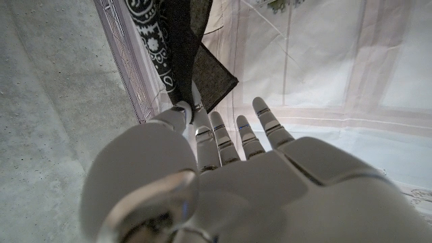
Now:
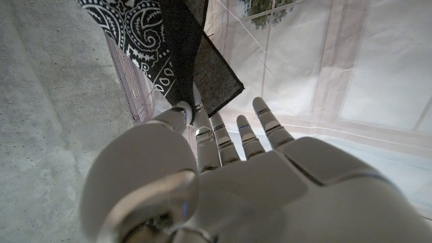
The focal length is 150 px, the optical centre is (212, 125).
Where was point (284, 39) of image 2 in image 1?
[309, 21]
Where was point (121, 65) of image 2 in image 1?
[126, 70]
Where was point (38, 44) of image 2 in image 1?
[41, 53]
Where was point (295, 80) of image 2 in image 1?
[325, 66]
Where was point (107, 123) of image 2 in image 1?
[114, 130]
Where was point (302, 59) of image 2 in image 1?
[333, 41]
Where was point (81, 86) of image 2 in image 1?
[86, 94]
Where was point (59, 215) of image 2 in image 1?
[70, 227]
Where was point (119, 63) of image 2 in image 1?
[123, 67]
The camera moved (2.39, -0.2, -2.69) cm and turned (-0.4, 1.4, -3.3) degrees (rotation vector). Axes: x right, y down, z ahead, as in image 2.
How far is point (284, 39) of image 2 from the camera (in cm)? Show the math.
In image 1: (309, 21)
Lens distortion: small, but non-square pixels can throw off triangulation
Depth ≈ 24.0 cm
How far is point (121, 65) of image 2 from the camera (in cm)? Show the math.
In image 1: (126, 70)
Lens distortion: small, but non-square pixels can throw off triangulation
Depth ≈ 60.0 cm
